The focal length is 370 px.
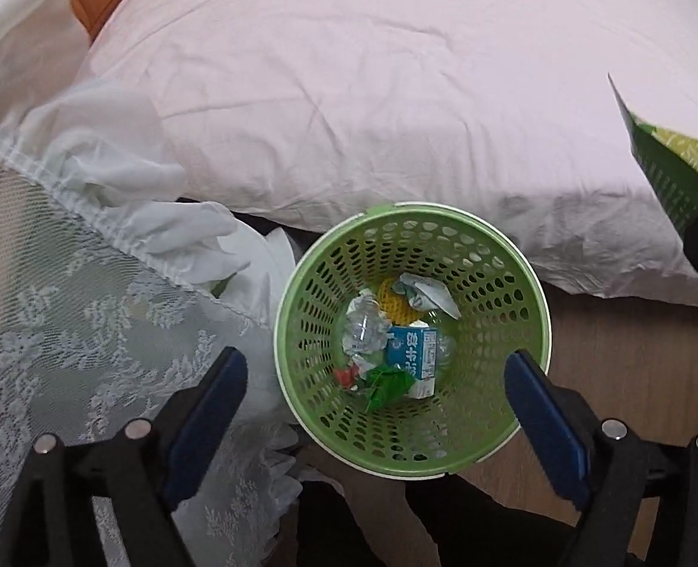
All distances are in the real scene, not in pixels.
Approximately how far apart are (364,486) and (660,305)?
101.1cm

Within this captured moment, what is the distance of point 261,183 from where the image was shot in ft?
1.356

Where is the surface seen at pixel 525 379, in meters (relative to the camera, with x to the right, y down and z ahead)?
(0.052, 0.029, 0.097)

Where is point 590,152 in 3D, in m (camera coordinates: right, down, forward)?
(0.304, -0.163, 0.366)

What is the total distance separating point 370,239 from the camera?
1.268ft

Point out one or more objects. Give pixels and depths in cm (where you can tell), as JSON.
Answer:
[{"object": "green perforated trash basket", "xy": [322, 284]}, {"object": "pouch", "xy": [684, 178]}, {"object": "pink bed", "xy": [381, 53], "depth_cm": 40.8}, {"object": "blue-and-white carton", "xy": [412, 353], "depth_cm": 52.2}, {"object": "white lace-covered table", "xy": [26, 303]}]

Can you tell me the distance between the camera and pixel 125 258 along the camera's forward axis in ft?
0.676

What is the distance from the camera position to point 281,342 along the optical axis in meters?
0.322

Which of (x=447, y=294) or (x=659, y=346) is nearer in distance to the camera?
(x=447, y=294)

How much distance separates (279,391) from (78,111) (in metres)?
0.384

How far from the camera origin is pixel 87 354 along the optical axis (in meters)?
0.188

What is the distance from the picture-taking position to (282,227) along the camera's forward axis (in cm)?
48.3

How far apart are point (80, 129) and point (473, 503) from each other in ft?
2.252

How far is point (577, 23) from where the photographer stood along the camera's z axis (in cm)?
41.5

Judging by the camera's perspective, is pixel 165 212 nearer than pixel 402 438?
Yes

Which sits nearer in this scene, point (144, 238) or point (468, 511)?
point (144, 238)

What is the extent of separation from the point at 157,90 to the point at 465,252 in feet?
1.534

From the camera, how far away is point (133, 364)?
0.755ft
